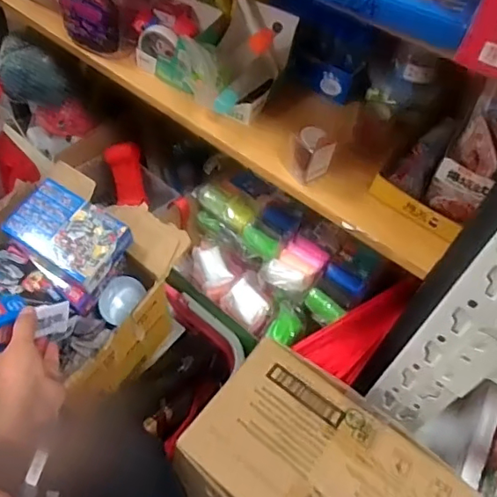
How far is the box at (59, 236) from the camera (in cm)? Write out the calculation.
Edges: (22, 201), (113, 267)
True size ≈ 15.1 cm
Size in pixels = sqrt((113 - 22)^2 + (267 - 201)^2) = 112 px
Focal length ≈ 540 px
Depth = focal length * true size / size in pixels = 540 * 15.1 / 112 = 72.8 cm
